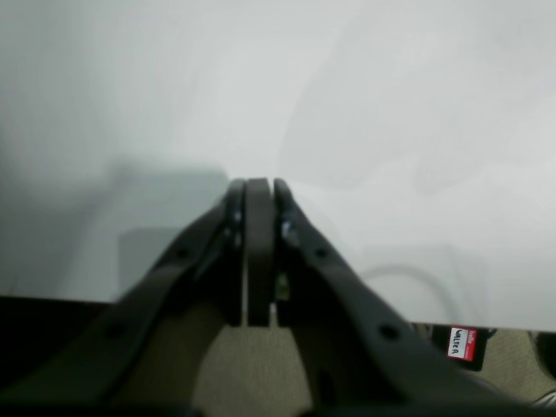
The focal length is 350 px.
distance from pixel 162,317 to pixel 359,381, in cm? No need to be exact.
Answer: ~4 cm.
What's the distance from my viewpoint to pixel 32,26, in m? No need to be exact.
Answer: ~0.14 m.
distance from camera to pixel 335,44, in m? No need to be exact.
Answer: ~0.12 m.
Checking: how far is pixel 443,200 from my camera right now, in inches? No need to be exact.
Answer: ~5 in.
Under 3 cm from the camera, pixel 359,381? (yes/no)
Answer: No.
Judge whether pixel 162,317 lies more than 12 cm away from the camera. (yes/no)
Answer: No.
